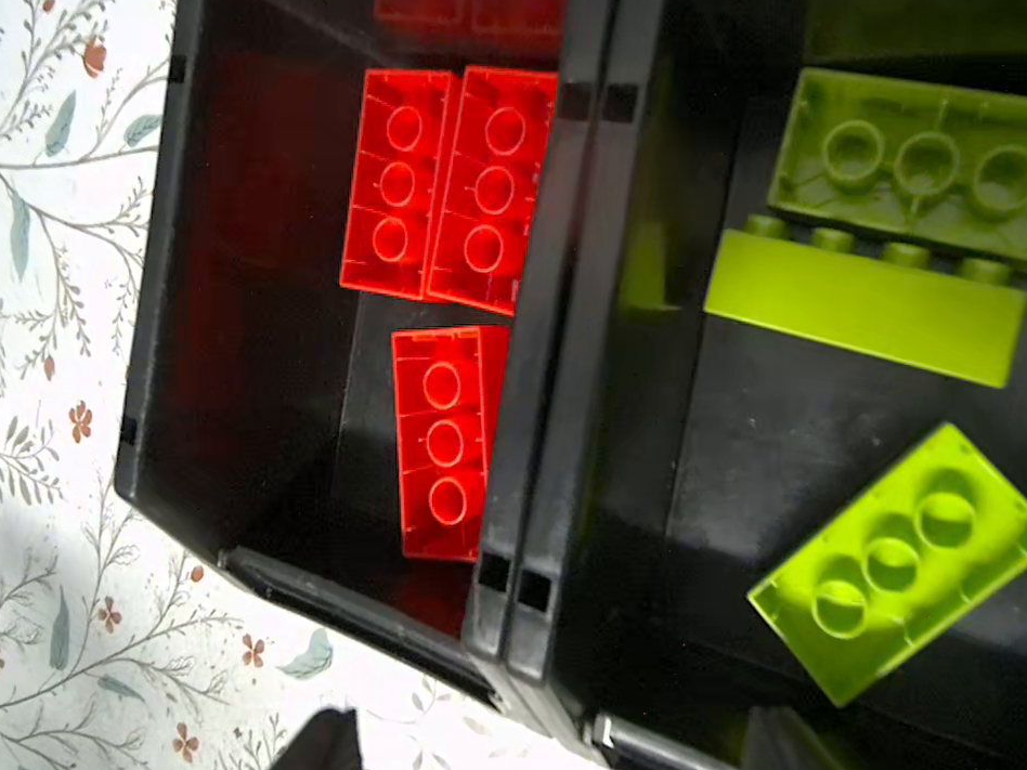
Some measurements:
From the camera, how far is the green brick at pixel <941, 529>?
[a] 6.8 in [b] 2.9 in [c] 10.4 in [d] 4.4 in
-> a
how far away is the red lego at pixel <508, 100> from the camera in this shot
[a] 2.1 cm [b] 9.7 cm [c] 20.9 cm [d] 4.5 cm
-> c
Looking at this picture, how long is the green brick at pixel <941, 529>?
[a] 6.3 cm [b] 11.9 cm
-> a
